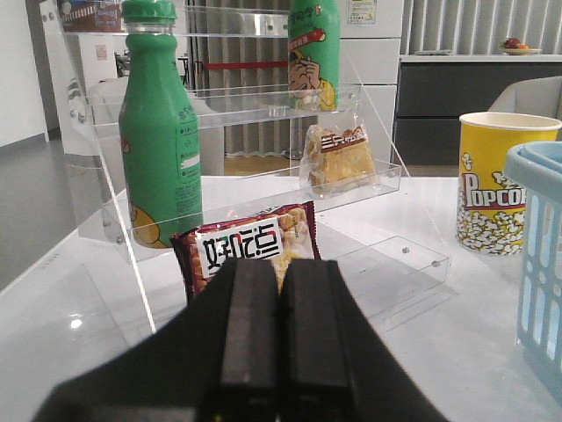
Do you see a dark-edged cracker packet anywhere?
yes
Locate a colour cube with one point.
The camera can't see the colour cube from here.
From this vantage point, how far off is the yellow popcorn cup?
Estimated at 549 mm.
